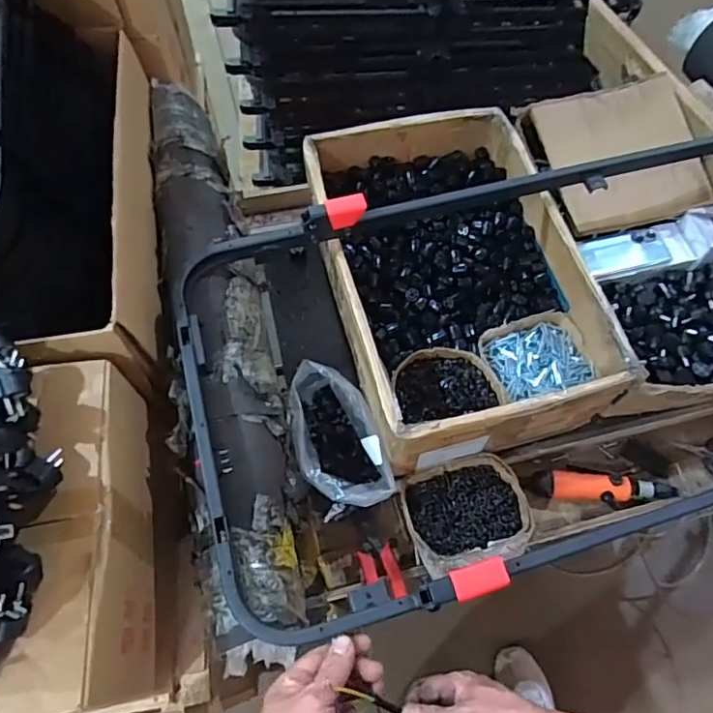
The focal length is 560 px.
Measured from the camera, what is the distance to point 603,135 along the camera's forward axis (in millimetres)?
1031

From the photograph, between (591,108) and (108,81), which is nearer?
(108,81)

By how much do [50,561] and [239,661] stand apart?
0.212 meters

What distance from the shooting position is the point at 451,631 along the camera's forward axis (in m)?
1.282

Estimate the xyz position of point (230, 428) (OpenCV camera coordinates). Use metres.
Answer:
(-0.148, 0.084, 0.672)

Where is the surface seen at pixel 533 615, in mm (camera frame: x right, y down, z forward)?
(419, 613, 1325)

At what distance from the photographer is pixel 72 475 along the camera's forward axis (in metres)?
0.594

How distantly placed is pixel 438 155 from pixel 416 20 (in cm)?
70.1

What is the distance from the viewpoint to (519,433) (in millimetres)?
803

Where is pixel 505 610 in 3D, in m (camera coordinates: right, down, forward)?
(0.350, 0.597, 1.316)

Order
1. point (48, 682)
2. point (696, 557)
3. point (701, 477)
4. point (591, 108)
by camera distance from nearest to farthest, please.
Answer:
point (48, 682)
point (701, 477)
point (591, 108)
point (696, 557)

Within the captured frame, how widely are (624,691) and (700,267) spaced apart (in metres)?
1.002

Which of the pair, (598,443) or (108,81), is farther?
(598,443)

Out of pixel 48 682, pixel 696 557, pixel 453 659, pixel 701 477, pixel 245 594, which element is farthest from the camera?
pixel 696 557

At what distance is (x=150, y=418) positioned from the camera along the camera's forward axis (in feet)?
2.438

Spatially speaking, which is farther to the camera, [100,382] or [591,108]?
[591,108]

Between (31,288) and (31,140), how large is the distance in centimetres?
16.7

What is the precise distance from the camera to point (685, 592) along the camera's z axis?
1594 mm

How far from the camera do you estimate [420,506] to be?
0.790m

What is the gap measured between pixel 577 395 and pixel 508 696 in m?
0.359

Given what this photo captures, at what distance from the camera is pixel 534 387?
0.821 m

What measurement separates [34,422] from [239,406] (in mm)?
212

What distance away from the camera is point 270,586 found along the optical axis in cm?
60.0
